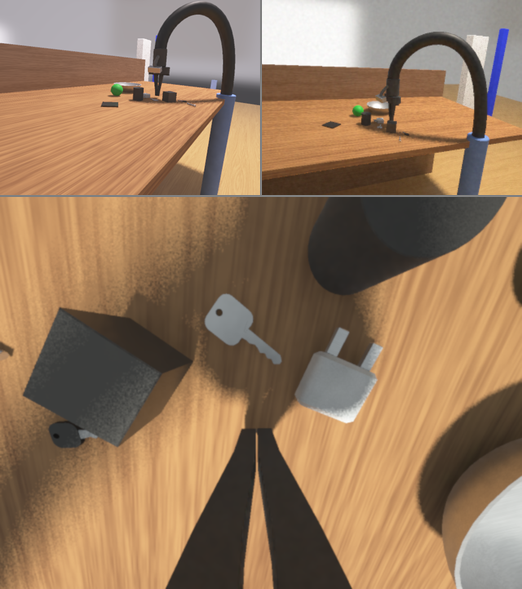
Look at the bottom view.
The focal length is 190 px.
Operator: Is the block at pixel x=104, y=373 less than 12 cm away from where the picture was taken?
A. Yes
B. No
Robot: A. Yes
Operator: camera to the charger at pixel x=338, y=380 longer than camera to the cylinder at pixel x=390, y=236?
A. No
B. Yes
Robot: B. Yes
Operator: The key at pixel x=236, y=325 is how far from the camera?
A. 8 cm
B. 11 cm
Robot: B. 11 cm
